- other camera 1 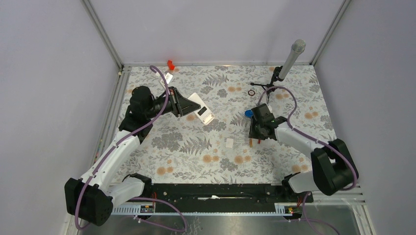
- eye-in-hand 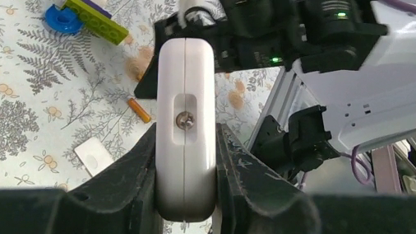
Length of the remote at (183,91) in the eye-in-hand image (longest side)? 5.2 centimeters
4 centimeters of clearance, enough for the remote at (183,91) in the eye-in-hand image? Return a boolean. true
